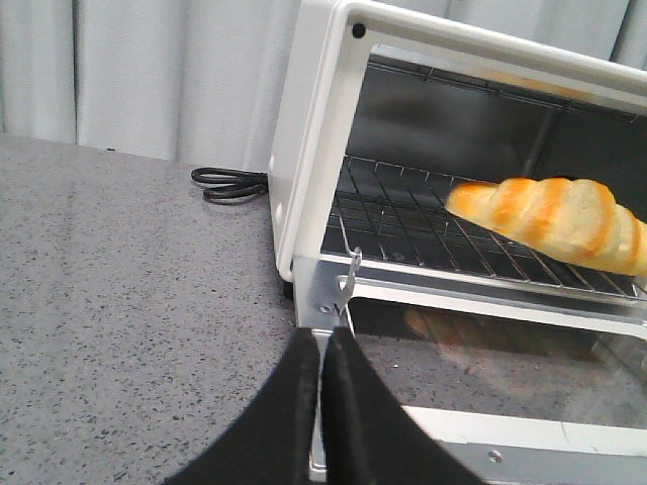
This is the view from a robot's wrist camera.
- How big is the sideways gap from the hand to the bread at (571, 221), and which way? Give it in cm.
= 16.4 right
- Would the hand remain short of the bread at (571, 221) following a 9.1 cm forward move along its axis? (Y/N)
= Y
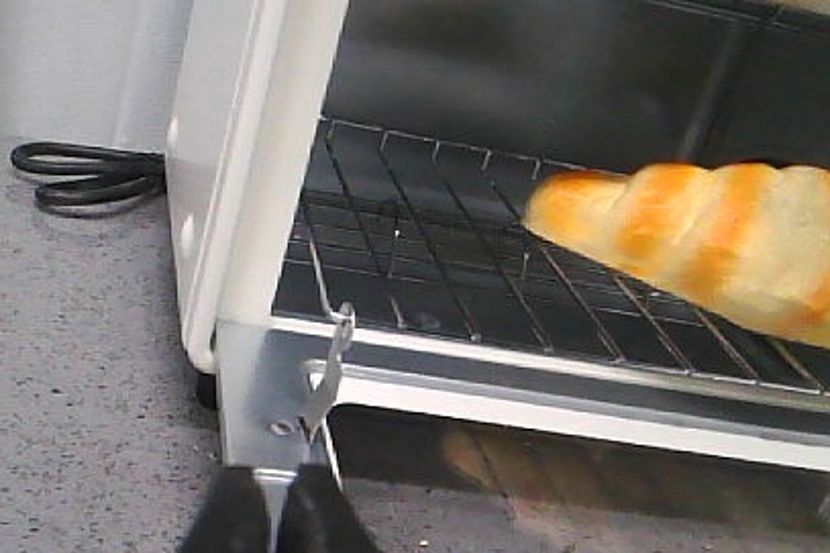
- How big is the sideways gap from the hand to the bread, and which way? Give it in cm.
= 16.3 right
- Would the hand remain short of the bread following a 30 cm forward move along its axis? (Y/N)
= N
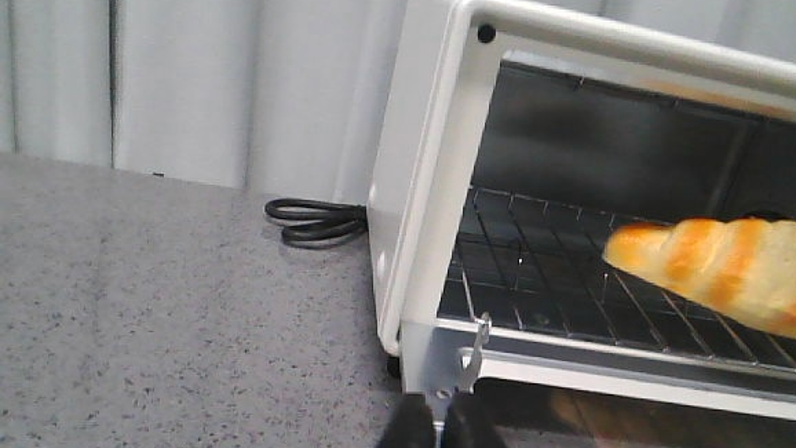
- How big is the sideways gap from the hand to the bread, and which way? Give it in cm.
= 16.4 right
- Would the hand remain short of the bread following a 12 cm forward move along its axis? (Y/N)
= Y
